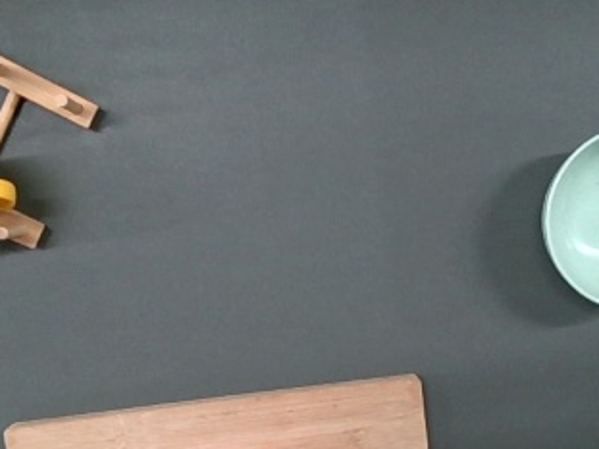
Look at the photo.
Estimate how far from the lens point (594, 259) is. 23.0 inches
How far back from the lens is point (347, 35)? 23.0 inches
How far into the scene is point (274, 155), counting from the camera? 23.0 inches
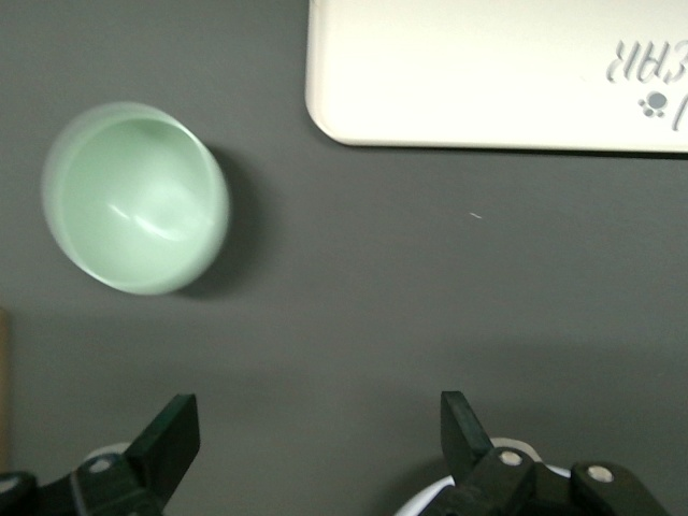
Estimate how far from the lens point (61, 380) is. 15.2 inches
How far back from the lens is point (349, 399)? 14.3 inches
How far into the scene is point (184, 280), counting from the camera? 12.4 inches
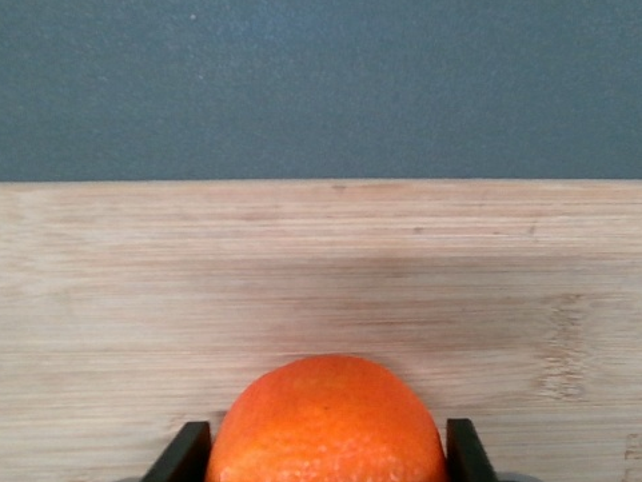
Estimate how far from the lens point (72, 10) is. 6.4 inches
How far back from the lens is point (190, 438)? 5.6 inches
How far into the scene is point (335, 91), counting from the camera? 6.4 inches
